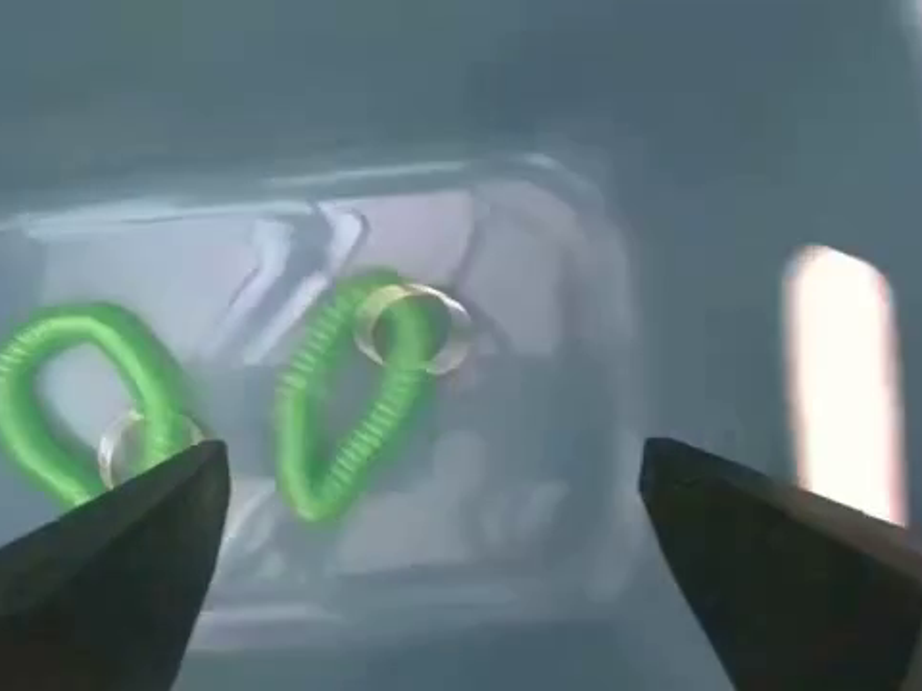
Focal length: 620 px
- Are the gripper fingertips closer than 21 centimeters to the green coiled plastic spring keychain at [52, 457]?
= yes
